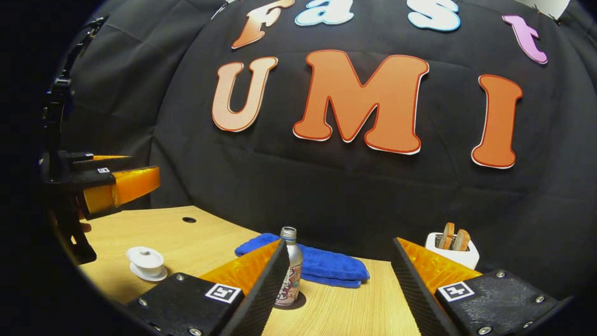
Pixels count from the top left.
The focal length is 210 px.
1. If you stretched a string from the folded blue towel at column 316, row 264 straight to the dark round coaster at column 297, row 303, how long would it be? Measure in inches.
Roughly 6.0 in in a straight line.
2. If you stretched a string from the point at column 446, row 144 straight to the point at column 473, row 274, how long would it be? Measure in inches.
Roughly 17.8 in in a straight line.
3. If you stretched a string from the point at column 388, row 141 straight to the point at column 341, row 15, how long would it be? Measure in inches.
Roughly 21.1 in in a straight line.
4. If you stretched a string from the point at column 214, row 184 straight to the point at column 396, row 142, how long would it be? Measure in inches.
Roughly 25.3 in in a straight line.
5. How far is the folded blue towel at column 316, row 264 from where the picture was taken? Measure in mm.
Approximately 476 mm.
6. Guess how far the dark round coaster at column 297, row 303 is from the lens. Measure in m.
About 0.336 m.
